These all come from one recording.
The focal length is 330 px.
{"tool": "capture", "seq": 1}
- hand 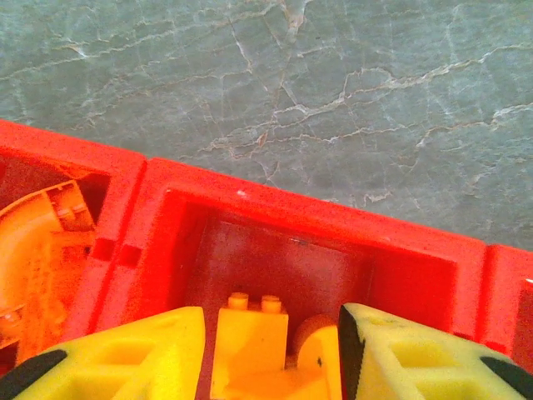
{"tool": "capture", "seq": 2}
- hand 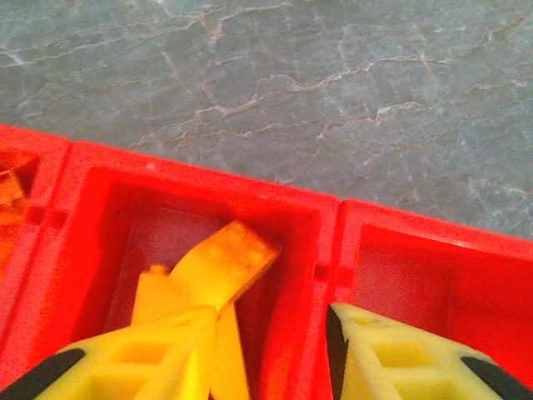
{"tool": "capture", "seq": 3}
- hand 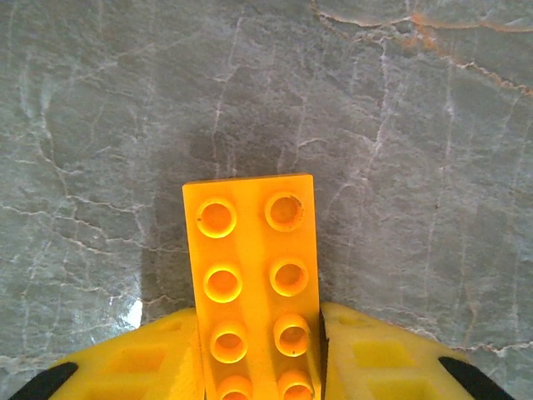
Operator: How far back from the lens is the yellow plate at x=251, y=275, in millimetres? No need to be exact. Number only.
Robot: 79
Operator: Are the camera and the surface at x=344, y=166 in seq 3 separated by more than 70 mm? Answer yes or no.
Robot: Yes.
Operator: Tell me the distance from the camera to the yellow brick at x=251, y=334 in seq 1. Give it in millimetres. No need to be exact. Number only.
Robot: 144
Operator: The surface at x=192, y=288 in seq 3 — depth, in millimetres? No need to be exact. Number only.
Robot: 91
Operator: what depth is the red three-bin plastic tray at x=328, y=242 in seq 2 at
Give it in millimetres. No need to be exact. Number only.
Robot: 143
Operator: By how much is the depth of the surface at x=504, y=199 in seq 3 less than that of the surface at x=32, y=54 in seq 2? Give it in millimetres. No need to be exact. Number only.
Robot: 132
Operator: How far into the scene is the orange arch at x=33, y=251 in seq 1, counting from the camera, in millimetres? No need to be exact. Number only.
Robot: 147
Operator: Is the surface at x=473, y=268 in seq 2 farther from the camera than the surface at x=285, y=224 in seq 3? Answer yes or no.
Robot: Yes.
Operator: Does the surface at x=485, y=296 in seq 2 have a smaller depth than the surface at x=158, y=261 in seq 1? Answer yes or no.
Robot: No.
